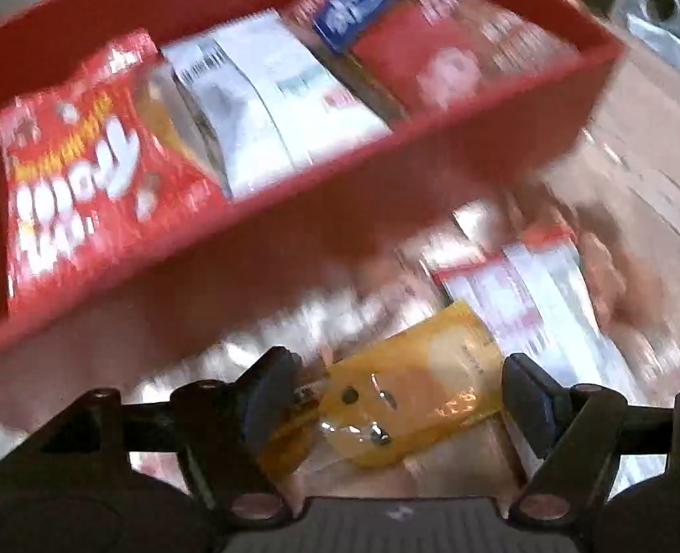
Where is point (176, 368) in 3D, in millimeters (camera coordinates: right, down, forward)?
(-59, 33, 166)

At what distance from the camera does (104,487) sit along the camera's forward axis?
6.3 cm

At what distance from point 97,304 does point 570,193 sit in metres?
0.206

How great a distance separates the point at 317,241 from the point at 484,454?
94 millimetres

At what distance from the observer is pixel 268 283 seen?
0.511 ft

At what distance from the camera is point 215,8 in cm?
24.7

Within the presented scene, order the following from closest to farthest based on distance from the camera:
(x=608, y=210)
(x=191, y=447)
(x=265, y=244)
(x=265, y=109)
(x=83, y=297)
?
1. (x=191, y=447)
2. (x=83, y=297)
3. (x=265, y=244)
4. (x=265, y=109)
5. (x=608, y=210)

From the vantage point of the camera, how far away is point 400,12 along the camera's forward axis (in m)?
0.195

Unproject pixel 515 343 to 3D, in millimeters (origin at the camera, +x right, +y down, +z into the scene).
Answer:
(62, 24, 164)

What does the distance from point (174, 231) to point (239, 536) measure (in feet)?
0.260

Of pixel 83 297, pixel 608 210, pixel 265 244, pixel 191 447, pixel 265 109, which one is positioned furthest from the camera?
pixel 608 210

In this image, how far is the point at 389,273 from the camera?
0.627 feet

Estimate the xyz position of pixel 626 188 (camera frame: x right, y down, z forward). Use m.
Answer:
(0.148, -0.045, 0.220)

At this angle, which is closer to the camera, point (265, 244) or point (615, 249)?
point (265, 244)

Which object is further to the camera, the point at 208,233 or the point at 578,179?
the point at 578,179

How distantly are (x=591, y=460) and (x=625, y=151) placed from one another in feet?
0.739

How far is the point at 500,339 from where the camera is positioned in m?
0.166

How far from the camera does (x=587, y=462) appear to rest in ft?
0.223

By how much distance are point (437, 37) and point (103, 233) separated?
6.02 inches

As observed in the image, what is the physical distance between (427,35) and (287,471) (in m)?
0.180

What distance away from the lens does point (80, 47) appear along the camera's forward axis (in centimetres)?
21.8

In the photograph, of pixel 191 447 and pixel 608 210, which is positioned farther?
pixel 608 210

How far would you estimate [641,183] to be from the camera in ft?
0.729
